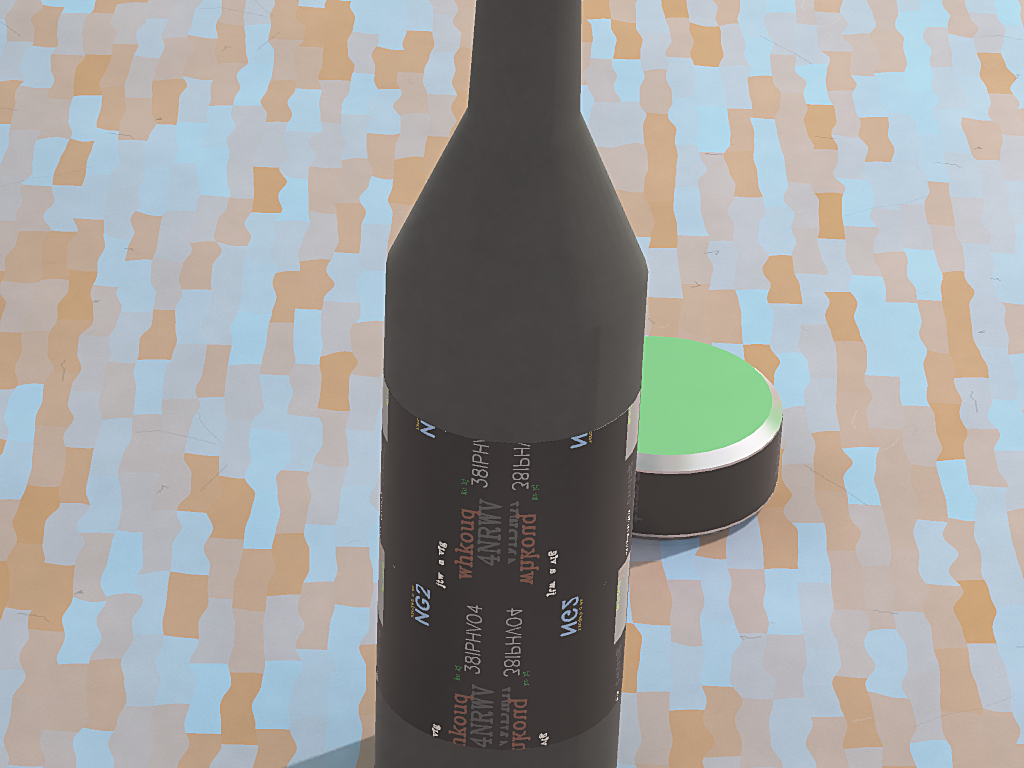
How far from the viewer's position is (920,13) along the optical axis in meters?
1.721

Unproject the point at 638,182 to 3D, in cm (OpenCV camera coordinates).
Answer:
(5.0, -8.0, 158.7)

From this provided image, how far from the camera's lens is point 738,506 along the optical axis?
4.507ft

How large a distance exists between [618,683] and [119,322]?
0.333 meters

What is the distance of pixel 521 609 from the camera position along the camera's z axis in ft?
3.868

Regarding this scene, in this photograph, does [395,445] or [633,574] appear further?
[633,574]

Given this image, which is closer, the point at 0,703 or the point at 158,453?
the point at 0,703

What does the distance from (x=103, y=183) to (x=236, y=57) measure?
119mm

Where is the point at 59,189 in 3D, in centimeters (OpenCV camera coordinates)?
(-17.7, -7.6, 156.5)

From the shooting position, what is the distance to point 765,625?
1334mm

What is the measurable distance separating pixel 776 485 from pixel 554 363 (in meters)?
0.286

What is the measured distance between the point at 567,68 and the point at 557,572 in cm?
15.5

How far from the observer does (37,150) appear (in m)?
1.591

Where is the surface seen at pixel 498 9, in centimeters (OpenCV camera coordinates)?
(-0.4, -10.3, 110.3)

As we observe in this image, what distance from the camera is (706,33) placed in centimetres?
169.8

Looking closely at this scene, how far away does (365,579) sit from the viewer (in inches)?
53.09

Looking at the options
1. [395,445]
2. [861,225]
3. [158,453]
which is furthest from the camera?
[861,225]

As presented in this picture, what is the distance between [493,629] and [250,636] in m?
0.158

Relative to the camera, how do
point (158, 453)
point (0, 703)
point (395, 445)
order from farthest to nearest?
point (158, 453) > point (0, 703) > point (395, 445)

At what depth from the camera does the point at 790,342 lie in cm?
148.8

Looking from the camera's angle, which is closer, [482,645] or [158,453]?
[482,645]

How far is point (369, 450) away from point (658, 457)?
116 millimetres

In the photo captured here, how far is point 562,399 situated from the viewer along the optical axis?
114.3 cm
